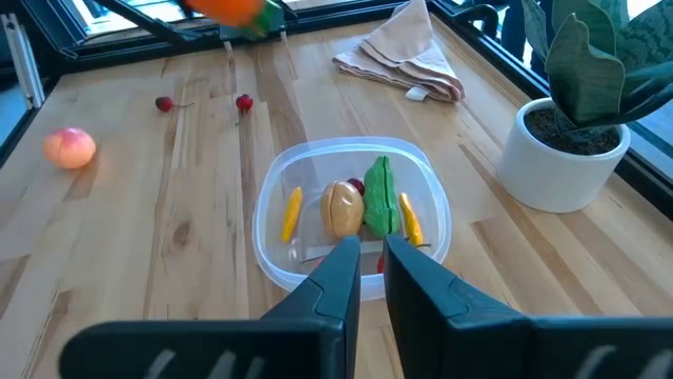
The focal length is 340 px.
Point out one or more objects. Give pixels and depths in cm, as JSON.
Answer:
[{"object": "folded beige cloth", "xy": [405, 55], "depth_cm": 60.0}, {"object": "green pod", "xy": [379, 195], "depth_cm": 33.7}, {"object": "tupperware", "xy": [324, 165], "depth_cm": 40.9}]

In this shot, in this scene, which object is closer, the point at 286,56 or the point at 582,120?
the point at 582,120

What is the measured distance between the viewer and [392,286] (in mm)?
92

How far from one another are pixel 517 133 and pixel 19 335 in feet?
1.660

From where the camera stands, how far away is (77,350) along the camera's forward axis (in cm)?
3.6

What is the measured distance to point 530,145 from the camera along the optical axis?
1.084 feet

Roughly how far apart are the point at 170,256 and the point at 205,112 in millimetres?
268

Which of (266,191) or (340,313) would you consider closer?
(340,313)

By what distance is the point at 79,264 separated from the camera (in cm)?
35.1

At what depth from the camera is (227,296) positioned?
0.317 meters

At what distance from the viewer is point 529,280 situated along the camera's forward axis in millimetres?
309

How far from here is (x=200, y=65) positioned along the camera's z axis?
25.41 inches

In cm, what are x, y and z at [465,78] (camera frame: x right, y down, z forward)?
(20.6, -18.6, 55.9)

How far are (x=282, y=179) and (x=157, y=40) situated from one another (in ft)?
1.683

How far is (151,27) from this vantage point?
64.2 cm

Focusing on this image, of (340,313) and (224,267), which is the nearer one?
(340,313)

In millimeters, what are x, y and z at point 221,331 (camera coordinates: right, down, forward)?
(-12, 14, 35)

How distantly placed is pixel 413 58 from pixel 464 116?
0.168 meters
